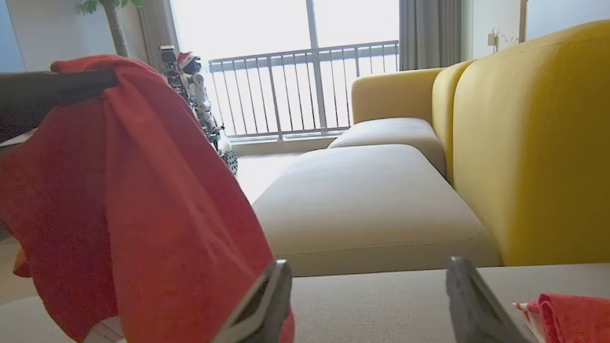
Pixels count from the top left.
**Question:** What's the length of the vector from pixel (395, 56) to the hanging garment at (133, 222) in centimetres? No need to be exact.
**Answer:** Just about 391 cm.

**Question:** Please report the distance between the lens and the hanging garment at (133, 222). Answer in centimetres. No need to be exact.
**Answer:** Approximately 20 cm.

**Question:** How far back from the lens is pixel (103, 22) in centimetres? No need to be exact.
**Answer:** Close to 359 cm.

**Question:** Hey, which is nearer the camera, pixel (573, 242) or pixel (315, 3)?
**Answer:** Pixel (573, 242) is closest.

**Question:** What's the camera's distance to pixel (206, 162) in centimetres? No need to be exact.
**Answer:** That's 22 cm.

**Question:** Pixel (315, 3) and pixel (447, 125): distance in centimetres? No need to be exact.
**Answer:** ~267 cm

